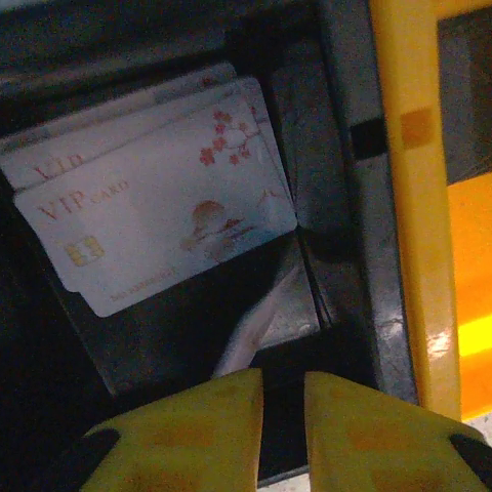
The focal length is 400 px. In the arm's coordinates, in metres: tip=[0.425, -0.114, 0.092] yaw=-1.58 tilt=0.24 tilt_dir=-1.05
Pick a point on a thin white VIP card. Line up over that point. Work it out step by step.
Thin white VIP card: at (12, 153)
Spot straight below the gripper: (244, 263)
Offset right in the image: about -0.077 m
Offset up in the image: about 0.048 m
Image right, in the arm's axes = (cos(yaw), sin(yaw)) = (cos(-1.58), sin(-1.58)) = (-0.009, -1.000)
Image up, in the arm's axes = (-sin(yaw), cos(yaw)) = (1.000, -0.009)
Move = offset right * image right + offset up * image up = -0.077 * (-0.009, -1.000) + 0.048 * (1.000, -0.009) = (0.049, 0.077) m
Goal = tip + move = (0.425, -0.114) + (0.049, 0.077) = (0.474, -0.037) m
Length of the move = sqrt(0.049^2 + 0.077^2) = 0.091 m
Lined up before moving (within 0.02 m)? 0.091 >= 0.02, so no
